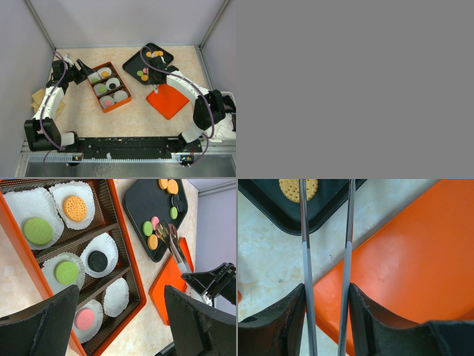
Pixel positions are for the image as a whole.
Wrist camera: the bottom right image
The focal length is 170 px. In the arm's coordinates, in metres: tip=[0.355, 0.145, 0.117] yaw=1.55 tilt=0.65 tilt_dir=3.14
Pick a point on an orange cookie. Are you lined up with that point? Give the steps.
Orange cookie: pixel (288, 184)
Spot straight below the gripper: (329, 262)
Offset right in the image ~ -0.050 m
Offset up in the image ~ 0.102 m
Image right, in the arm's axes = (cos(yaw), sin(yaw)) = (cos(1.55), sin(1.55)) = (0.021, 1.000)
Image up, in the arm's axes = (-sin(yaw), cos(yaw)) = (-1.000, 0.021)
Move = offset right * image right + offset up * image up = -0.050 * (0.021, 1.000) + 0.102 * (-1.000, 0.021) = (-0.103, -0.048) m
New position = tip + move = (0.355, 0.145) + (-0.103, -0.048) = (0.252, 0.097) m
Length of the move = sqrt((-0.103)**2 + (-0.048)**2) = 0.114 m
Lined up (within 0.02 m)? 0.114 >= 0.02, so no
